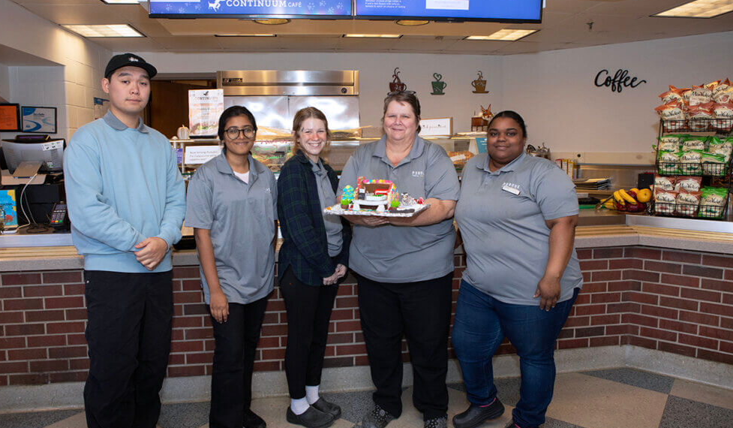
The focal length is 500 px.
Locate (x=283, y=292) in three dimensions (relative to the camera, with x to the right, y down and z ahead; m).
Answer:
(-0.39, 0.37, 2.33)

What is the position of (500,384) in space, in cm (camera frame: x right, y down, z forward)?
(81, 103, 302)

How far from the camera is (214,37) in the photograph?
19.2 feet

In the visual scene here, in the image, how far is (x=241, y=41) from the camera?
6.08 m

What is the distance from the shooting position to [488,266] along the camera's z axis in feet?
7.29

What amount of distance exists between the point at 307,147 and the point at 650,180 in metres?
2.94

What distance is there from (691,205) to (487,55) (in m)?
4.77

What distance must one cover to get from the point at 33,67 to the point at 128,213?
4.84 m

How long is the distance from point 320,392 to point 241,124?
1.65 m

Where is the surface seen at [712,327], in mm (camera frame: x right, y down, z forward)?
(2032, 668, 2942)

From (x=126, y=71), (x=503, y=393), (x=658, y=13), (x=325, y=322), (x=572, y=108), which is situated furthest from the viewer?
(x=572, y=108)

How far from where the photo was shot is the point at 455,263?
9.70ft

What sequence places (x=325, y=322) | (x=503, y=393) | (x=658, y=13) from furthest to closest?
1. (x=658, y=13)
2. (x=503, y=393)
3. (x=325, y=322)

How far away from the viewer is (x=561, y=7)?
187 inches

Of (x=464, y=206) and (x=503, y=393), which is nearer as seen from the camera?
(x=464, y=206)

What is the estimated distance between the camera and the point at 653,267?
3.07 metres

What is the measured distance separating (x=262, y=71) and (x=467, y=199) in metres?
4.44

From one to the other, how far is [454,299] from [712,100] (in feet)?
6.33

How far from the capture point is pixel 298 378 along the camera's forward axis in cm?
240

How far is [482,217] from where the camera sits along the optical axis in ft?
7.22

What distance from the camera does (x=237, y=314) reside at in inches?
86.5

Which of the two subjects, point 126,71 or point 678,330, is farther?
point 678,330

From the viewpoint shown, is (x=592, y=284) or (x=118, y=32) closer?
(x=592, y=284)
